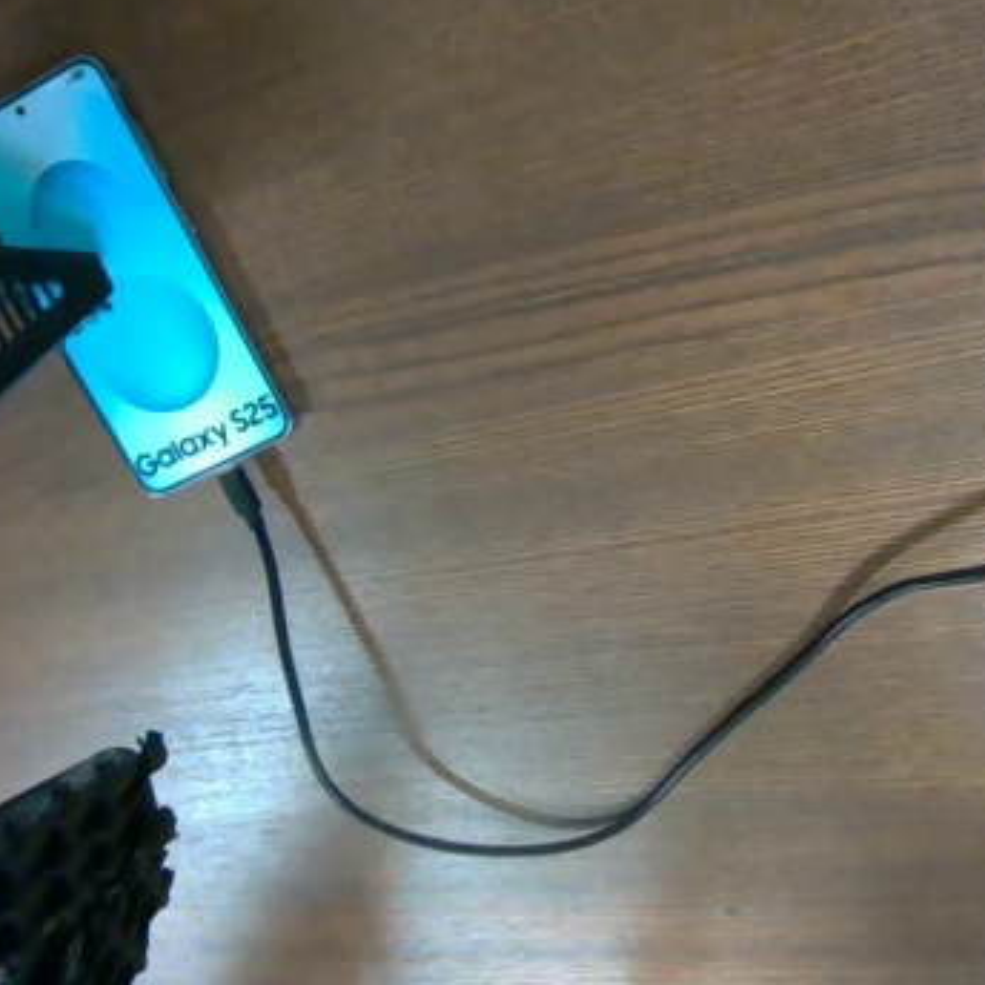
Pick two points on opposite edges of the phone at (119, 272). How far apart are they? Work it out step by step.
Actual size ≈ 15.0 cm
Edge pixels: (15, 95), (233, 465)
Apparent size = √((233 − 15)² + (465 − 95)²) = 429 px
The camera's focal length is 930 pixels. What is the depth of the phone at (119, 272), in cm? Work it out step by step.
Distance from the camera = focal length × actual size / apparent size = 930 × 15.0 / 429 = 32.5 cm
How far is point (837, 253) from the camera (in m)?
0.280
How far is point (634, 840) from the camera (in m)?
0.375
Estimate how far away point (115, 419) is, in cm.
35.8
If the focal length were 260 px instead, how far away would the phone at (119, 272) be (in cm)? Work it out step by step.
Distance from the camera = focal length × actual size / apparent size = 260 × 15.0 / 429 = 9.1 cm
